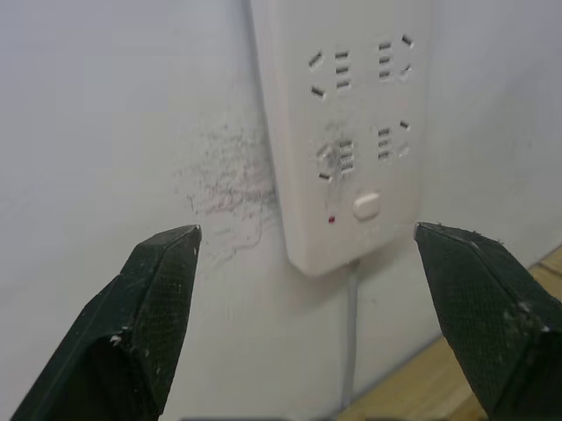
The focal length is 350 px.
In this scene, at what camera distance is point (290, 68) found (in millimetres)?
157

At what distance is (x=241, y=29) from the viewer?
0.17 meters

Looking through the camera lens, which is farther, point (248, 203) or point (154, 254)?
point (248, 203)

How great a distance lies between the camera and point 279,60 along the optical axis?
15.3 centimetres

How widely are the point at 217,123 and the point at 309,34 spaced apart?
62 millimetres

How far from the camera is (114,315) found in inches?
2.44

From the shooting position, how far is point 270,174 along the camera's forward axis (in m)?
0.21

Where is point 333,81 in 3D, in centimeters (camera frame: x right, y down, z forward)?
(2.6, -6.3, 17.0)

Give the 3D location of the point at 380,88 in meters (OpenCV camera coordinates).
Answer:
(0.054, -0.065, 0.186)

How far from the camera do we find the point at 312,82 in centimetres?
16.5

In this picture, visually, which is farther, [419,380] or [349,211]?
[419,380]

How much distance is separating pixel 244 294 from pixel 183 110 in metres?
0.12

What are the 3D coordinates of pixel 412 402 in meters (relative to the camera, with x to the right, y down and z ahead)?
(0.121, 0.175, 0.314)

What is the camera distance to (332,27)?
0.524ft

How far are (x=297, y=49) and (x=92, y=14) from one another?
85 millimetres

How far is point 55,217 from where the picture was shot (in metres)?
0.16

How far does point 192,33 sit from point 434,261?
142 millimetres

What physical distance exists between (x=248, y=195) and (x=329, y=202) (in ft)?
0.15

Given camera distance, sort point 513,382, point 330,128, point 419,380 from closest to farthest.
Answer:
point 513,382 → point 330,128 → point 419,380

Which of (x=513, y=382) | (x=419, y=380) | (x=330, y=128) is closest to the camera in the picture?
(x=513, y=382)

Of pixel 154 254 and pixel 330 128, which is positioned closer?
pixel 154 254

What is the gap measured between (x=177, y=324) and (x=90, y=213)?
112 mm

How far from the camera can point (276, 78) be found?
0.16 meters
